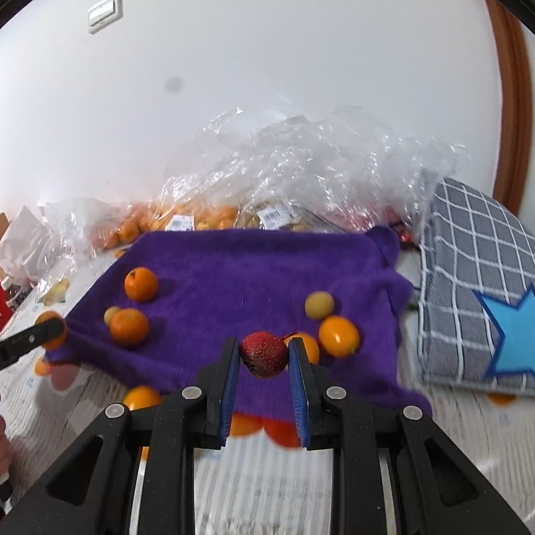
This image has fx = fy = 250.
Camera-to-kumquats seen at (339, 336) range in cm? ~19.1 cm
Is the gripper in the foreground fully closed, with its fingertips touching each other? No, it's partly open.
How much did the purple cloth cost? Can't tell from the photo.
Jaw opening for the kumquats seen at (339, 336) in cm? ~3.1 cm
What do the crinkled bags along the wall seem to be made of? They seem to be made of clear plastic.
